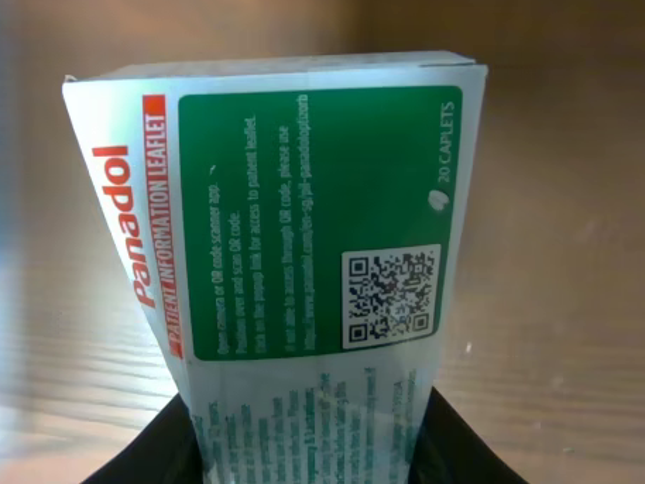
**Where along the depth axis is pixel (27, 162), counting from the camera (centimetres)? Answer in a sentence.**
The distance between the lens and pixel (27, 162) is 18.9 centimetres.

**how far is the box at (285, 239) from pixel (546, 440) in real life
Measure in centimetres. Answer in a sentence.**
From pixel (546, 440) to the box at (285, 239) it is 20.9 centimetres.

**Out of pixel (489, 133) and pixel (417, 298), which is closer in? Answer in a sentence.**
Comparing how far pixel (489, 133) and pixel (417, 298) are from the camera, the nearer is pixel (417, 298).

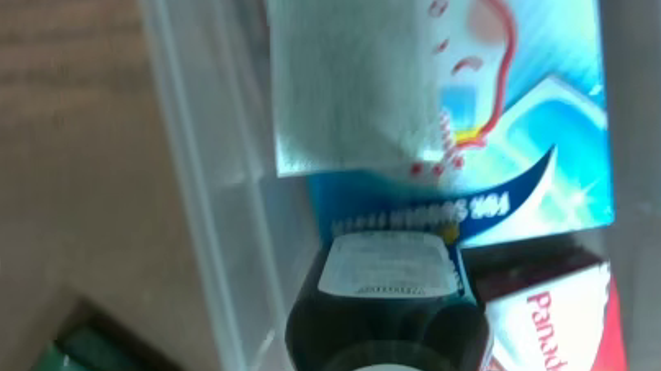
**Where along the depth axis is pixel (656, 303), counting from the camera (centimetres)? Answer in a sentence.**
The distance between the lens and pixel (656, 303) is 20.6 centimetres.

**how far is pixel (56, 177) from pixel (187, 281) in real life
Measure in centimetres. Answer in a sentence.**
From pixel (187, 281) to pixel (56, 177) it is 6.8 centimetres.

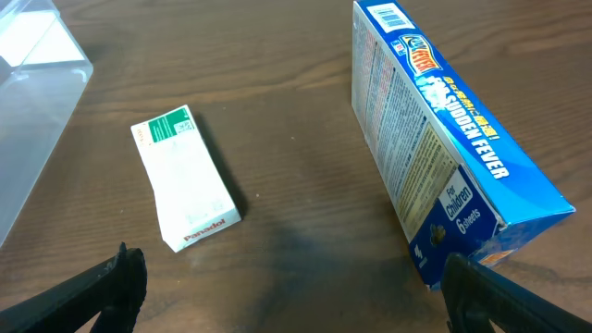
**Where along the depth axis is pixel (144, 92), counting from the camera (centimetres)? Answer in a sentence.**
The distance between the lens and pixel (144, 92) is 32.0 centimetres.

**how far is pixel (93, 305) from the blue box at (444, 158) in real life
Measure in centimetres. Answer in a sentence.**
From the blue box at (444, 158) to pixel (93, 305) it is 13.3 centimetres.

